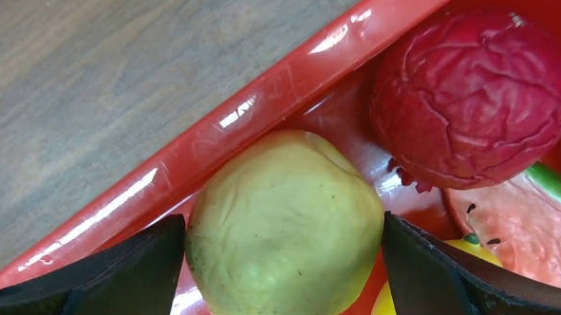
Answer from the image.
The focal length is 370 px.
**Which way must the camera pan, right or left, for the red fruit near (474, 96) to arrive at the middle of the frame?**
right

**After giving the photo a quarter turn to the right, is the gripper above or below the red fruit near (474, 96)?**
above

